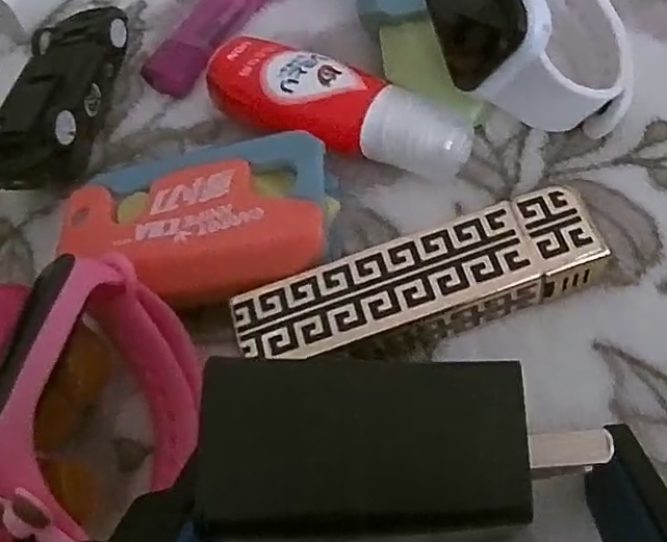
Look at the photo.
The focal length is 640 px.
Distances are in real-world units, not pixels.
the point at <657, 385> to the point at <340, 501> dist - 75 mm.
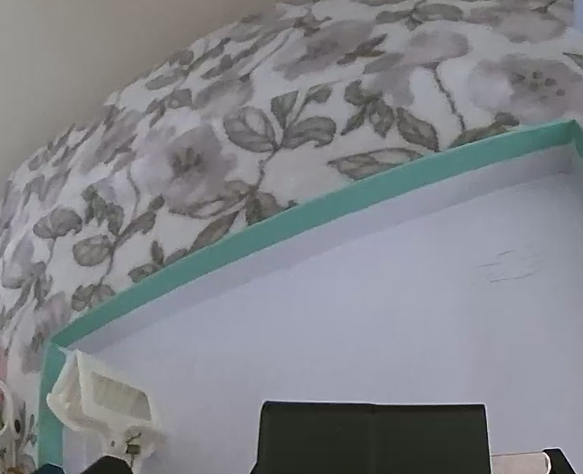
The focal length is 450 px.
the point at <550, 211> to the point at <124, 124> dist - 365 mm.
